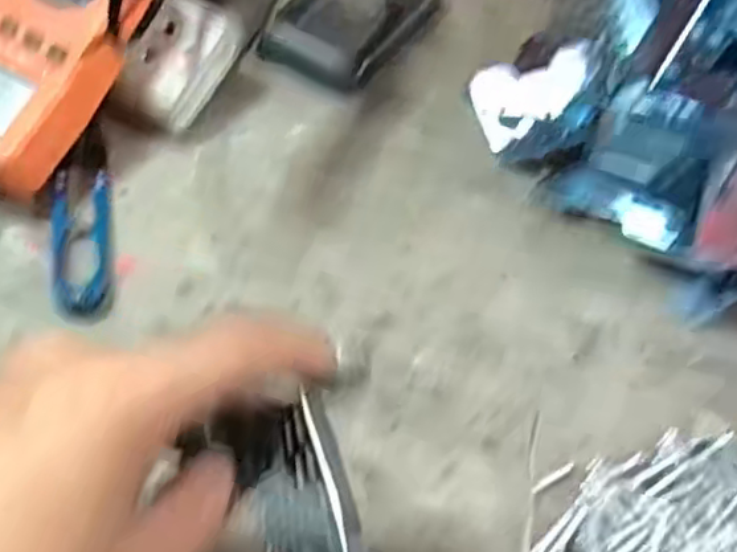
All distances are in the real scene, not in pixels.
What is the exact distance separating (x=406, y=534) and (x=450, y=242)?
0.142 meters

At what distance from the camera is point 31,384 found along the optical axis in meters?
0.183

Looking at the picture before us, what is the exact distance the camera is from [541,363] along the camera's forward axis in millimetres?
363

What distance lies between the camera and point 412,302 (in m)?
0.373

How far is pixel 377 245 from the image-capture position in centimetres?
39.0

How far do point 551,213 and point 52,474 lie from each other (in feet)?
0.972

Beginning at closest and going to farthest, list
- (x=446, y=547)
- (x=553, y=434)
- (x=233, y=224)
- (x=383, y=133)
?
(x=446, y=547), (x=553, y=434), (x=233, y=224), (x=383, y=133)

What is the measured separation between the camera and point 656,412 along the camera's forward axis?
1.164 feet

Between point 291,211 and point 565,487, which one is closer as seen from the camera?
point 565,487

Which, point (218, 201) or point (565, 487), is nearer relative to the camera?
point (565, 487)

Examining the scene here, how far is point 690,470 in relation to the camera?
1.089 ft

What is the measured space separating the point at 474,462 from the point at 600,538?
0.172 ft

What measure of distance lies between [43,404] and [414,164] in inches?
10.88

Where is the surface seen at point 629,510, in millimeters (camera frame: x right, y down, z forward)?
(96, 86, 318)

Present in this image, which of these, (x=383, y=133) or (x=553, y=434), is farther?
(x=383, y=133)

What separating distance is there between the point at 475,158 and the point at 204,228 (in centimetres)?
14.2

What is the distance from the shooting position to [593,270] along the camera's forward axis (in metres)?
0.399

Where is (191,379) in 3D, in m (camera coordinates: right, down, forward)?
(-0.041, 0.024, 0.195)

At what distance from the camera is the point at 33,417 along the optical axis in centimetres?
18.0

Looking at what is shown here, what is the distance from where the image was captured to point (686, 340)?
1.243ft

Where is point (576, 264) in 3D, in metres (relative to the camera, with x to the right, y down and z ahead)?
(0.095, -0.005, 0.400)

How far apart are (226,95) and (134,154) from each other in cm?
6.3

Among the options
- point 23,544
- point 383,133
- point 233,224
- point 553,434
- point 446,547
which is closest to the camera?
point 23,544
